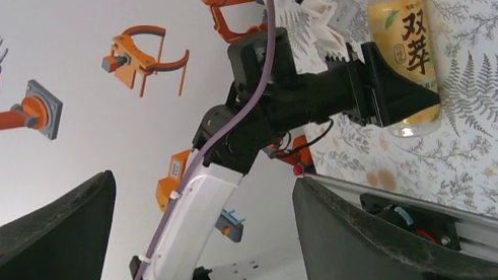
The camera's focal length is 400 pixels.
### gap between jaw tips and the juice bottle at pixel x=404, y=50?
approximately 418 mm

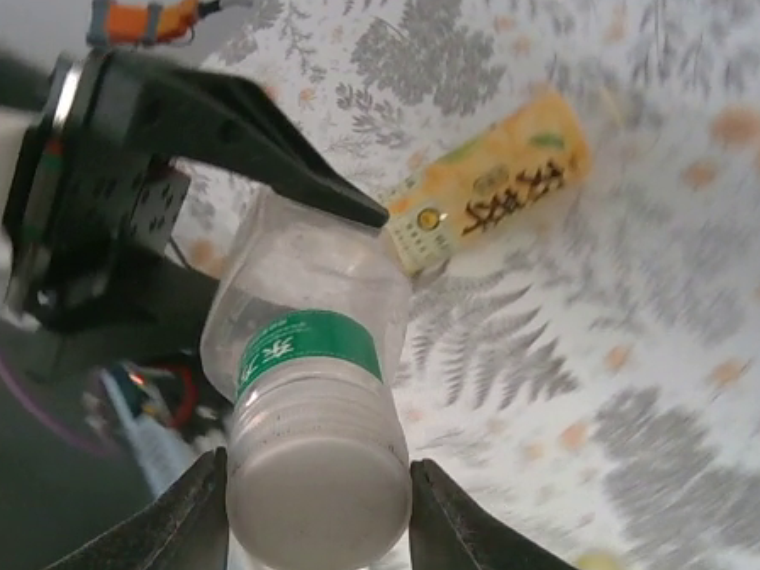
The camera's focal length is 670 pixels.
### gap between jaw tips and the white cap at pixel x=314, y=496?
approximately 16 mm

